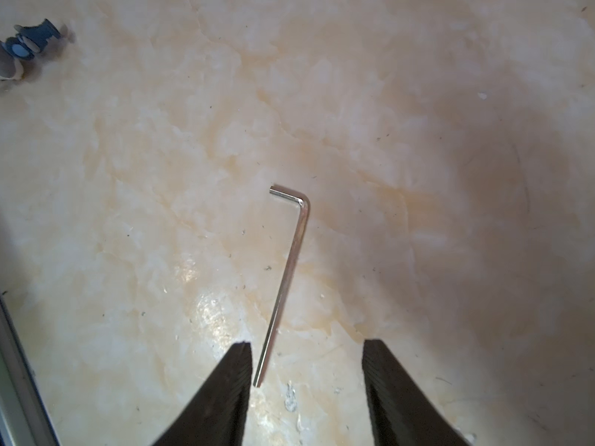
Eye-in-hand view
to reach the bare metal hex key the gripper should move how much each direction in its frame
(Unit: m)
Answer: To get to the bare metal hex key: 0.017 m to the left, 0.022 m up and 0.117 m forward.
